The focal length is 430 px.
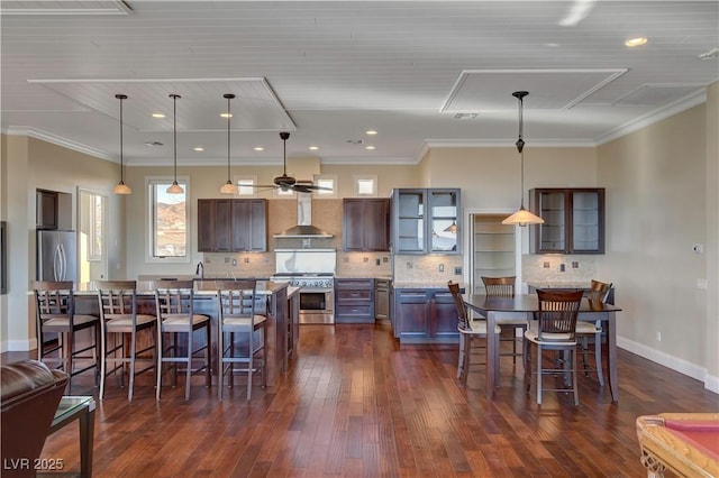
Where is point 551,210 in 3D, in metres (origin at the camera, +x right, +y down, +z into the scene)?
(3.00, -0.45, 6.81)

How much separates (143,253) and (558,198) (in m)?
7.75

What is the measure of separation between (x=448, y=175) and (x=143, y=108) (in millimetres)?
4426

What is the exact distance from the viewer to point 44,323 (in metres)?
4.32

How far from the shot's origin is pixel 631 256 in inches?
238

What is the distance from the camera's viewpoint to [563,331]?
4090 millimetres

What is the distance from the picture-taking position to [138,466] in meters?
2.89

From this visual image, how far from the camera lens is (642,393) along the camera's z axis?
4.32 m

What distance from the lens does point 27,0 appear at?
2828mm

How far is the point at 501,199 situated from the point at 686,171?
2.49 m

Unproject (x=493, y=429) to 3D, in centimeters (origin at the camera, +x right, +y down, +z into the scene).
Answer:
(107, 152, 346)

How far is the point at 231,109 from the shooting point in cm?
520

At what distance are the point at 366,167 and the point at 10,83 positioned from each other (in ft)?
18.8

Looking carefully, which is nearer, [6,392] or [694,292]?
[6,392]

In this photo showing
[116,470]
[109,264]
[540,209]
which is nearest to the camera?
[116,470]

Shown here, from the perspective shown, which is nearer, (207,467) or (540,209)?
(207,467)

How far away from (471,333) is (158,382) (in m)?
3.19

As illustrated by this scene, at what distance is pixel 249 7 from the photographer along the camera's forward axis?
2.94 meters

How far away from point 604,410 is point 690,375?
180cm

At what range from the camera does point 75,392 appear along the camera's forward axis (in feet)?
14.3

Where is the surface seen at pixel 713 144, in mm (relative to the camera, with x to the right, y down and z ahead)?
(3515, -941, 4309)

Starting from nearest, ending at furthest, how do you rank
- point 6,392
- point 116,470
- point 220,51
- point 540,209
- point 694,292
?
point 6,392
point 116,470
point 220,51
point 694,292
point 540,209
